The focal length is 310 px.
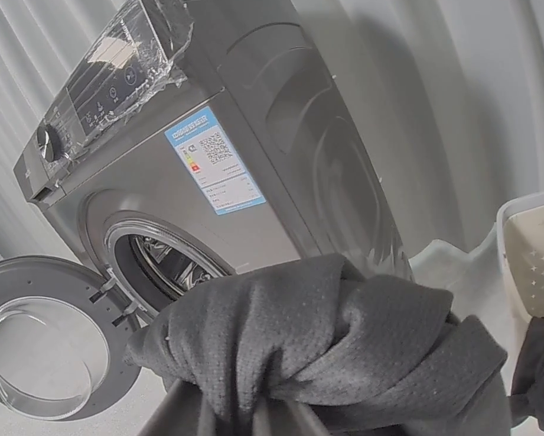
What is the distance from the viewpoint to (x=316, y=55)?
1.735 feet

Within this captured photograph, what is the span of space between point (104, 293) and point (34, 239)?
84.51 inches

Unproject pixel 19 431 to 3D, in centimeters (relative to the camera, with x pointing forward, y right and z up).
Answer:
(100.0, -115.2, -107.5)

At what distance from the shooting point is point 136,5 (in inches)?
8.55

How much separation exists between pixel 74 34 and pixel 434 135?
3.837 ft

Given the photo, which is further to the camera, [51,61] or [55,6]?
[51,61]

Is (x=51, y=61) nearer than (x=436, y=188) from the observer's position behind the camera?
No

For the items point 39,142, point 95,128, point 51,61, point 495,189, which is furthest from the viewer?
point 51,61

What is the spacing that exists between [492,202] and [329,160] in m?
0.65

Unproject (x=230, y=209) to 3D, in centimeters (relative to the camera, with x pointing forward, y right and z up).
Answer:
(33.1, -4.5, 0.9)

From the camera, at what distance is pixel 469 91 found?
663mm

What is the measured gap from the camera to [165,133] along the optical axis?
0.29 meters

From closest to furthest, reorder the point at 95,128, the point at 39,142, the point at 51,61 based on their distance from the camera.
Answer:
the point at 95,128 < the point at 39,142 < the point at 51,61

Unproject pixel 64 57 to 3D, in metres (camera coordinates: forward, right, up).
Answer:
(0.877, -0.755, 0.593)

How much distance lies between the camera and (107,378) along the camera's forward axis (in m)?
0.63

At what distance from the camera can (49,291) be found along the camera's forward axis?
0.54 meters

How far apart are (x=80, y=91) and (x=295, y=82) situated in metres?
0.29

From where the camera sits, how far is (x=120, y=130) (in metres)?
0.32

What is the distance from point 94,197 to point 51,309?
31.2cm

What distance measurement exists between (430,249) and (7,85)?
77.12 inches

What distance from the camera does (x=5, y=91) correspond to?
3.669 feet

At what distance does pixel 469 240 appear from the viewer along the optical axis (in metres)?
0.82
